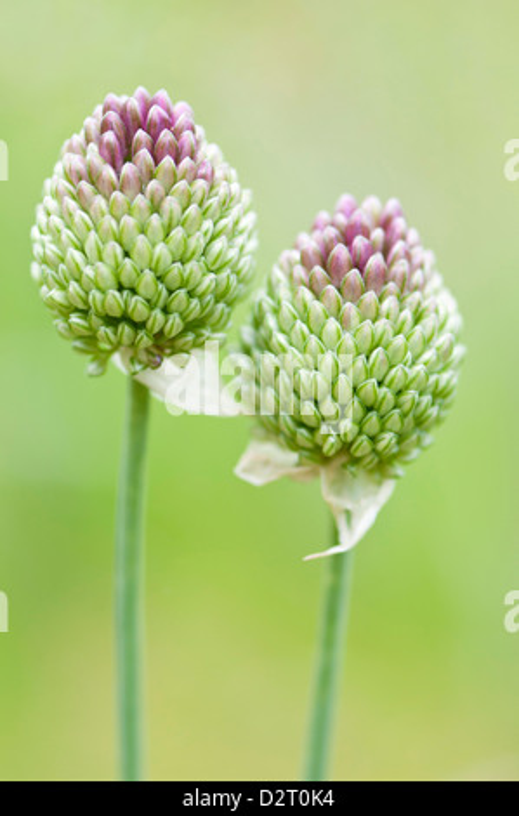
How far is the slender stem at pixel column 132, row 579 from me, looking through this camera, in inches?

7.9 inches

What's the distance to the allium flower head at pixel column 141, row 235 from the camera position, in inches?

7.7 inches

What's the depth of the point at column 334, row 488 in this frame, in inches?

8.2 inches

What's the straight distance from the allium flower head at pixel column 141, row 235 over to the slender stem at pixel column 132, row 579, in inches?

1.6 inches

